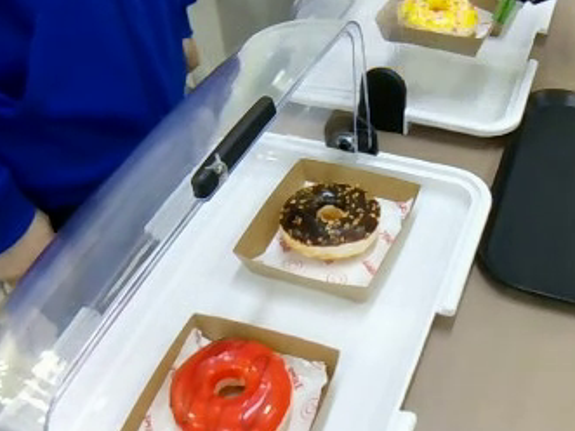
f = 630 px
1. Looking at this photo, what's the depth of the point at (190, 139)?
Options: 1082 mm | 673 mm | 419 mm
419 mm
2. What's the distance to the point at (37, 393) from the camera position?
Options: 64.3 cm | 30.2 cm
30.2 cm
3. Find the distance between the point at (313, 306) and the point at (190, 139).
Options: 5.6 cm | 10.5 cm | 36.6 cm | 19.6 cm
19.6 cm
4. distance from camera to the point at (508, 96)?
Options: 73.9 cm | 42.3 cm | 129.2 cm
73.9 cm
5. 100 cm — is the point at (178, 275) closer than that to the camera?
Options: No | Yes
Yes
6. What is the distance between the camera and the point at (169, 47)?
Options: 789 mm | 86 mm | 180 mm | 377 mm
789 mm
